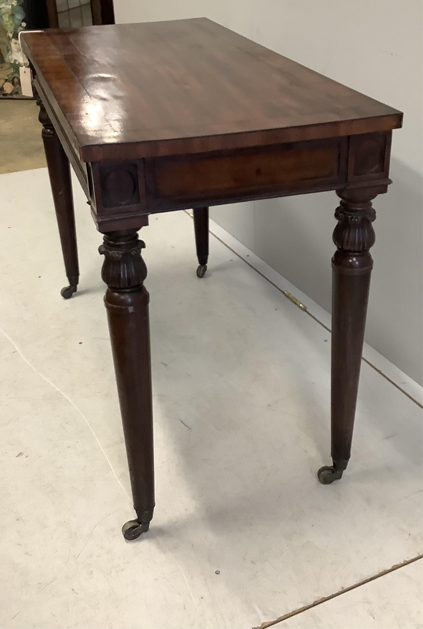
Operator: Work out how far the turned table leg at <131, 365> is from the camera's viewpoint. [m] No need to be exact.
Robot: 1.9 m.
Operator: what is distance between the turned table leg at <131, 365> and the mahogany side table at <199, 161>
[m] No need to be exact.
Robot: 0.4 m.
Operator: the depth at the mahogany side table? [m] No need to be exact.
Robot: 1.8 m.
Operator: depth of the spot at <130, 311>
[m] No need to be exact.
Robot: 1.9 m.
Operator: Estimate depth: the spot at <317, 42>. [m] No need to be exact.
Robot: 2.6 m.
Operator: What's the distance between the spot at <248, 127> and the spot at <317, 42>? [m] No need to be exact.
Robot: 0.9 m.
